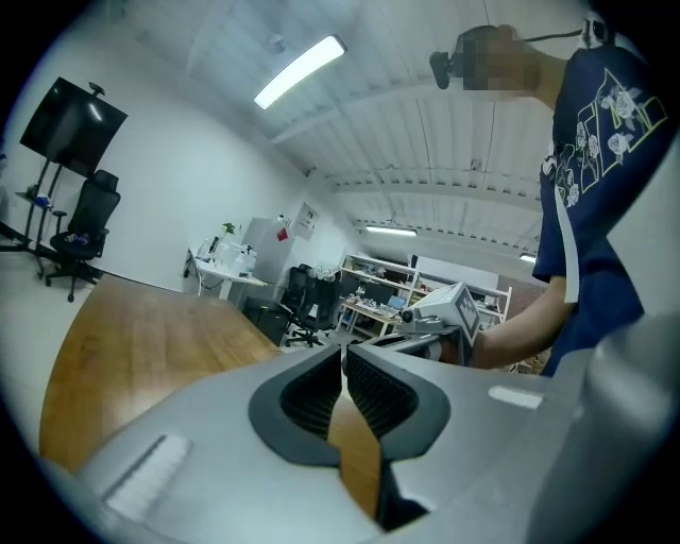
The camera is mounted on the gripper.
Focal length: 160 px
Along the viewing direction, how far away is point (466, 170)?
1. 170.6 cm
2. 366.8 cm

1. 170.6 cm

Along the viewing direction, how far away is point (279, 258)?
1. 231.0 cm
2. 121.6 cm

1. 231.0 cm

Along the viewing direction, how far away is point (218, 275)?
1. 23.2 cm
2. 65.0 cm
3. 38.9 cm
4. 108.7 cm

4. 108.7 cm

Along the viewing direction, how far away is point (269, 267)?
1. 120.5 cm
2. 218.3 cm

2. 218.3 cm

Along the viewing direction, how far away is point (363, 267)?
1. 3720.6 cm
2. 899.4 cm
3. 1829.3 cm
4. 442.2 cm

4. 442.2 cm

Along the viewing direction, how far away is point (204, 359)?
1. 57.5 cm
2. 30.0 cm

2. 30.0 cm

